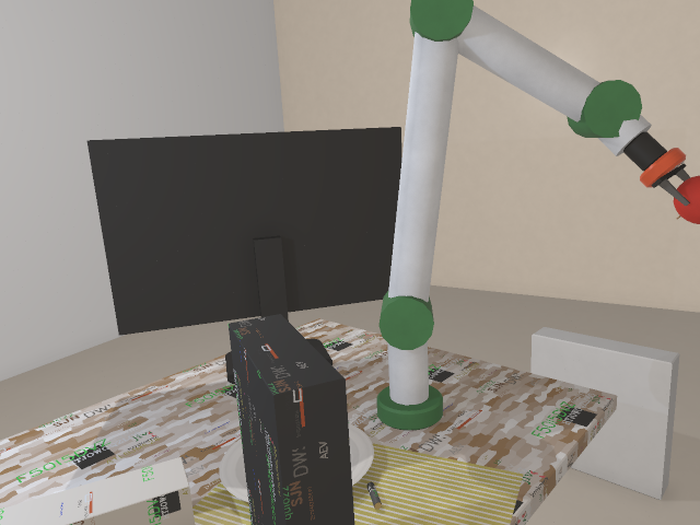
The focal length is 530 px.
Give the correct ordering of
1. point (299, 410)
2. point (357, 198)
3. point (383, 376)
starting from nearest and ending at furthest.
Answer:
point (299, 410)
point (383, 376)
point (357, 198)

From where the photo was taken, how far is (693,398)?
7.273 ft

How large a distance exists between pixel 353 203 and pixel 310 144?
155 mm

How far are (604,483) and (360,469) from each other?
1.356 metres

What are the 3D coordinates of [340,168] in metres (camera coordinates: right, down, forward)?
(-0.019, -0.197, 1.124)

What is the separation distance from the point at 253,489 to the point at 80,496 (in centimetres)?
23.6

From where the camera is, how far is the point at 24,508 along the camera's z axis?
630mm

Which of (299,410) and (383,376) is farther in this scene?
(383,376)

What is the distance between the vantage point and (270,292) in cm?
111.2

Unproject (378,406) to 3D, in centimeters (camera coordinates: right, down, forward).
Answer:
(4.9, 24.2, 89.3)

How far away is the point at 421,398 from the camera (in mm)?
879

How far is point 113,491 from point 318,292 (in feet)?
1.966

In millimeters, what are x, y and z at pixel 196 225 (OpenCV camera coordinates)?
(-306, -73, 1074)

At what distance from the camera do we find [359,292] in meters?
1.191

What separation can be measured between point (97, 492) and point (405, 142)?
0.617 meters

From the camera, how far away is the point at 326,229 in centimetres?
114.2

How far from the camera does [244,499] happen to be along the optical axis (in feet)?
2.289

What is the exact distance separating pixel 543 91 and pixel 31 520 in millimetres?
871

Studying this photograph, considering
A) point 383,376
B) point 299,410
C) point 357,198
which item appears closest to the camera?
point 299,410

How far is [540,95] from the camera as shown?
808 mm

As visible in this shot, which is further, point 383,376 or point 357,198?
point 357,198

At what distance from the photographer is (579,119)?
0.831 metres
